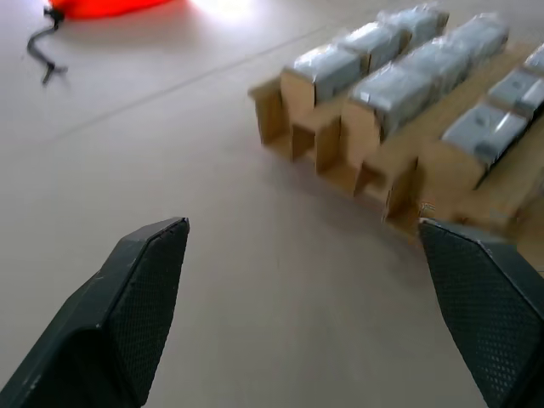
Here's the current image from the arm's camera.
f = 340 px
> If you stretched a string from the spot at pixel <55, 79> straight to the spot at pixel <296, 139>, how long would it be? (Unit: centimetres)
22.6 cm
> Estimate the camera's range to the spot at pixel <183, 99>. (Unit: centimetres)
24.5 cm
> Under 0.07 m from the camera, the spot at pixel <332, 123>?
no
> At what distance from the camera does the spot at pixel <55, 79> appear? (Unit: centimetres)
27.3 cm
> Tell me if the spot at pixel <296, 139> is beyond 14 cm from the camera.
yes
